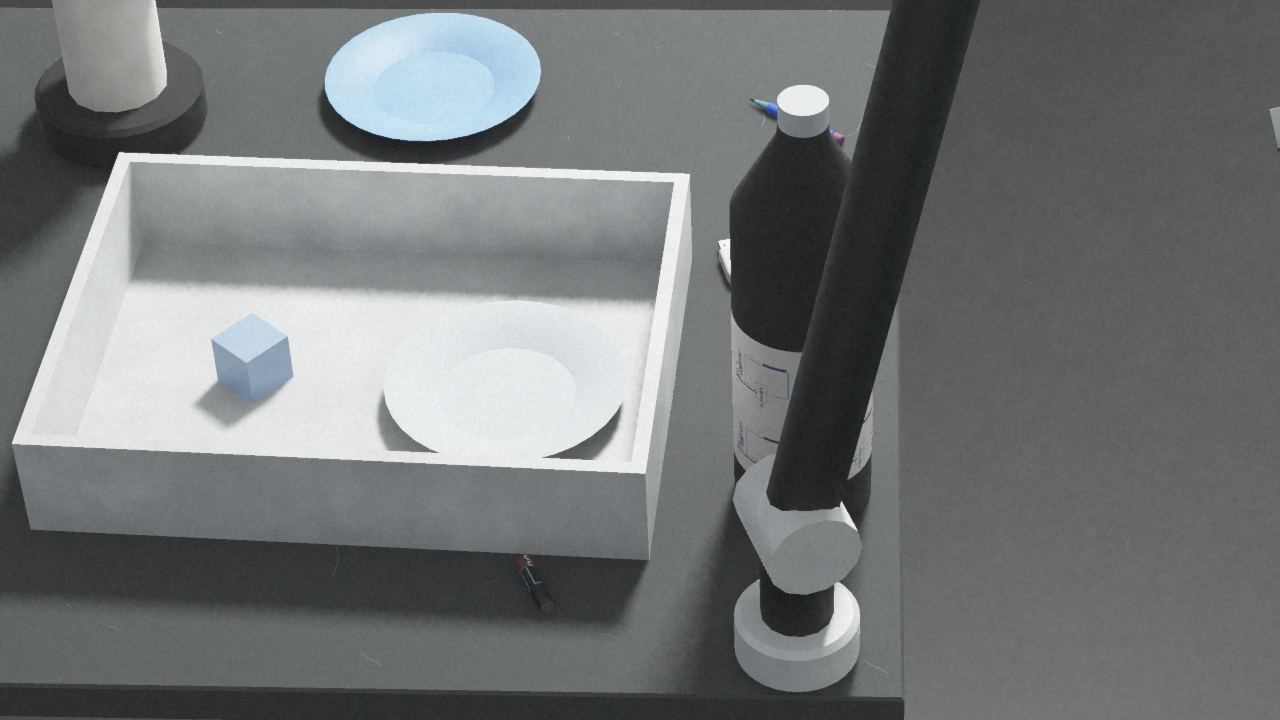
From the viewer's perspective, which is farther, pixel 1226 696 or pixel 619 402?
pixel 1226 696

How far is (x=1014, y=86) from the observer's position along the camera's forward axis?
3586 mm

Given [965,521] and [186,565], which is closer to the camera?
[186,565]

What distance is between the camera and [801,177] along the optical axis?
6.099 feet

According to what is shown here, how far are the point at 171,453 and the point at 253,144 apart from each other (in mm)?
420

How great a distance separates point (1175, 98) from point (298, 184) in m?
1.59

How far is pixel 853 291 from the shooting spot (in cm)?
174.8

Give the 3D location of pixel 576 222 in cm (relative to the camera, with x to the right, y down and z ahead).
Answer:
(-4.4, -9.5, 221.2)

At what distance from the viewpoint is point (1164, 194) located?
11.257ft

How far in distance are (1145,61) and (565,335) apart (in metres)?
1.62

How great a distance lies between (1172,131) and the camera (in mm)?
3514

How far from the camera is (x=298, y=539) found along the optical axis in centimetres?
203.1

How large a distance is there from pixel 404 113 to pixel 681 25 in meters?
0.23

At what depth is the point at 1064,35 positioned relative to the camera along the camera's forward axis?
3.66 meters

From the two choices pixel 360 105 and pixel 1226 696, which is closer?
pixel 360 105

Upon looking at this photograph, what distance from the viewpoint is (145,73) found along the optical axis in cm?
232.0

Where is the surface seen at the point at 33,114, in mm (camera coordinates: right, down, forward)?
(-454, -184, 2388)
